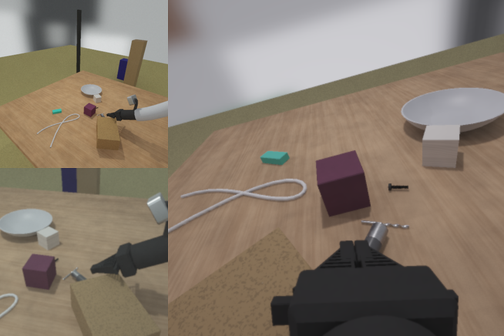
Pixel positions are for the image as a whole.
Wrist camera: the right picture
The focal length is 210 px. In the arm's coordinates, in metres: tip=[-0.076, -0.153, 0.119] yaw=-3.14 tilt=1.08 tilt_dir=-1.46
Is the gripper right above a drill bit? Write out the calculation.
Drill bit: at (387, 224)
Spot straight below the gripper: (361, 274)
Gap right in the image ~ 0.033 m
Gap up in the image ~ 0.060 m
Image right, in the arm's axes = (cos(yaw), sin(yaw)) = (cos(-3.14), sin(-3.14)) = (-1.000, -0.002)
Image up, in the arm's axes = (-sin(yaw), cos(yaw)) = (0.002, -1.000)
Move = gap right * image right + gap up * image up = 0.033 * (-1.000, -0.002) + 0.060 * (0.002, -1.000) = (-0.033, -0.060) m
New position = tip + move = (-0.076, -0.153) + (-0.033, -0.060) = (-0.109, -0.213) m
Length of the move = sqrt((-0.033)**2 + (-0.060)**2) = 0.068 m
Lined up (within 0.02 m)? 0.068 >= 0.02, so no
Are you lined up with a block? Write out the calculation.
Block: at (342, 183)
Spot straight below the gripper: (361, 274)
Gap right in the image ~ -0.007 m
Gap up in the image ~ 0.092 m
Image right, in the arm's axes = (cos(yaw), sin(yaw)) = (cos(-3.14), sin(-3.14)) = (-1.000, -0.002)
Image up, in the arm's axes = (-sin(yaw), cos(yaw)) = (0.002, -1.000)
Move = gap right * image right + gap up * image up = -0.007 * (-1.000, -0.002) + 0.092 * (0.002, -1.000) = (0.007, -0.092) m
New position = tip + move = (-0.076, -0.153) + (0.007, -0.092) = (-0.069, -0.245) m
Length of the move = sqrt(0.007**2 + (-0.092)**2) = 0.092 m
Lined up (within 0.02 m)? 0.092 >= 0.02, so no
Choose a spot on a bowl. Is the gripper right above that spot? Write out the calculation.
Bowl: at (456, 108)
Spot straight below the gripper: (361, 274)
Gap right in the image ~ 0.222 m
Gap up in the image ~ 0.314 m
Image right, in the arm's axes = (cos(yaw), sin(yaw)) = (cos(-3.14), sin(-3.14)) = (-1.000, -0.002)
Image up, in the arm's axes = (-sin(yaw), cos(yaw)) = (0.002, -1.000)
Move = gap right * image right + gap up * image up = 0.222 * (-1.000, -0.002) + 0.314 * (0.002, -1.000) = (-0.221, -0.314) m
New position = tip + move = (-0.076, -0.153) + (-0.221, -0.314) = (-0.297, -0.467) m
Length of the move = sqrt((-0.221)**2 + (-0.314)**2) = 0.384 m
Lined up (within 0.02 m)? 0.384 >= 0.02, so no
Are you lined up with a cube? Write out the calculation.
Cube: at (441, 146)
Spot straight below the gripper: (361, 274)
Gap right in the image ~ 0.125 m
Gap up in the image ~ 0.148 m
Image right, in the arm's axes = (cos(yaw), sin(yaw)) = (cos(-3.14), sin(-3.14)) = (-1.000, -0.002)
Image up, in the arm's axes = (-sin(yaw), cos(yaw)) = (0.002, -1.000)
Move = gap right * image right + gap up * image up = 0.125 * (-1.000, -0.002) + 0.148 * (0.002, -1.000) = (-0.125, -0.148) m
New position = tip + move = (-0.076, -0.153) + (-0.125, -0.148) = (-0.201, -0.301) m
Length of the move = sqrt((-0.125)**2 + (-0.148)**2) = 0.194 m
Lined up (within 0.02 m)? 0.194 >= 0.02, so no
